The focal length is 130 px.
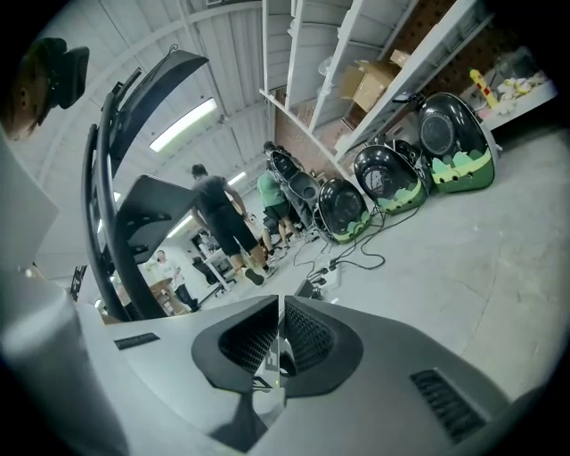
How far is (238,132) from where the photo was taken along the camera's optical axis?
9.364 ft

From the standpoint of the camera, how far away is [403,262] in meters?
0.362

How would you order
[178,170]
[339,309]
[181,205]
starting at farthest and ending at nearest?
[178,170] > [181,205] > [339,309]

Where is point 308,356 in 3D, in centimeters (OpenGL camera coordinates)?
(1.8, -8.3, -7.0)

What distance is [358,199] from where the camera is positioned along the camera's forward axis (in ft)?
2.410

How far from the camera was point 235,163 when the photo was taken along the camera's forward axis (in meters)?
4.012

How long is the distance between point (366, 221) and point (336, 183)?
12.44 inches

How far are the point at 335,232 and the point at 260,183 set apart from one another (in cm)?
189.2

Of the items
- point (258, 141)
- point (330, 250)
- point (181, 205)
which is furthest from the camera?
point (258, 141)

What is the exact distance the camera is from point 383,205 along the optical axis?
659 mm

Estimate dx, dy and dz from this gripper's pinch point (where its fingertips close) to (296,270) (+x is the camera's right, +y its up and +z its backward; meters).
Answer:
(0.123, -0.266, -0.974)

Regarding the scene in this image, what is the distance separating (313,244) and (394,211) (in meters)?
0.896

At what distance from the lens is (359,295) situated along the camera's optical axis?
0.402 meters

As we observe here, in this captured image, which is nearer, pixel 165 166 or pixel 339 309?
pixel 339 309

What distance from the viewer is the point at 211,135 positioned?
96.53 inches

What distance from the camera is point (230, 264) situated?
3436 millimetres

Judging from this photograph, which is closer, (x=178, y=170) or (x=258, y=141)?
(x=178, y=170)

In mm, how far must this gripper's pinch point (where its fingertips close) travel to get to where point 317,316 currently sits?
45

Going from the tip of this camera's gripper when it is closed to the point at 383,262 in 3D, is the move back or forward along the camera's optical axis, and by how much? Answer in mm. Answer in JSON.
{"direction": "forward", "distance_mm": 338}

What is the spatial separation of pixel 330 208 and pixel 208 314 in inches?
31.30

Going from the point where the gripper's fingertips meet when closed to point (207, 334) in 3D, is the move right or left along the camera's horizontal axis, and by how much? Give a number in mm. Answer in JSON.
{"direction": "left", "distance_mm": 27}

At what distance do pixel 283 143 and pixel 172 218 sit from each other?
11.895 ft

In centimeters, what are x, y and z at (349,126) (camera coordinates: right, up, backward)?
(86.6, 135.2, -137.5)

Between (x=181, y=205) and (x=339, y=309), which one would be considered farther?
(x=181, y=205)

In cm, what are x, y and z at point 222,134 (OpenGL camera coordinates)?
(-139.9, 226.2, -263.5)

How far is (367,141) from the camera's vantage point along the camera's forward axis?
4.318 feet

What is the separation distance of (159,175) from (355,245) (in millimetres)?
3831
